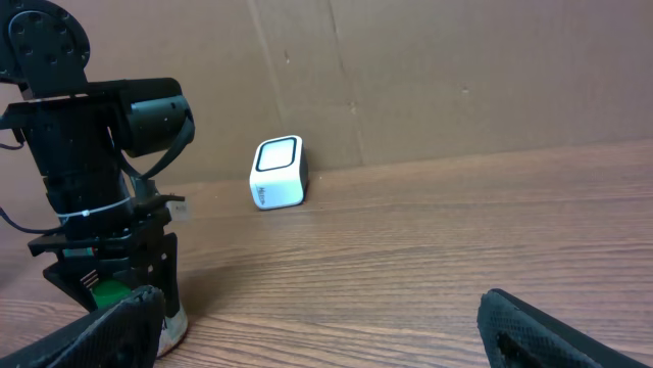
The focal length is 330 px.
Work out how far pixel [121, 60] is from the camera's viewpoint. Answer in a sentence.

The camera is separated from pixel [121, 60] by 72.8 cm.

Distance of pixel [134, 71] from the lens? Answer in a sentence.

Looking through the camera, pixel [134, 71] is about 73.2 cm away.

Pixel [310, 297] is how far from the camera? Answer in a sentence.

From the lens, pixel [310, 297] is about 36.6 cm away.

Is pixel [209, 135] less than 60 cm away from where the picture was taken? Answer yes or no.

No

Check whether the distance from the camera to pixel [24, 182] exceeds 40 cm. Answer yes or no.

Yes

